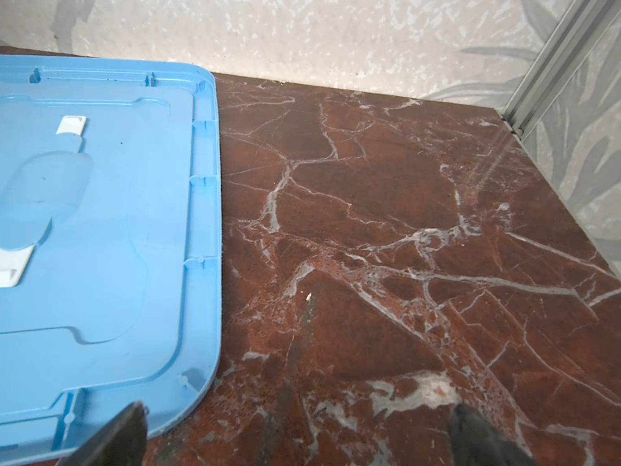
Query: Where along the depth axis is the point at (x=570, y=388), counting from the camera?
Result: 0.186 m
Query: What's the camera depth reading for the point at (x=68, y=424)?
Result: 0.125 m
Query: Judging by depth only, is the point at (x=155, y=89) nearer to the viewer than the point at (x=572, y=128)?
Result: yes
Query: Work out how far the point at (x=599, y=220) is from the camera's viewpoint.
Result: 0.346 m
Query: Camera-to-point at (x=175, y=125) range?
Result: 0.276 m
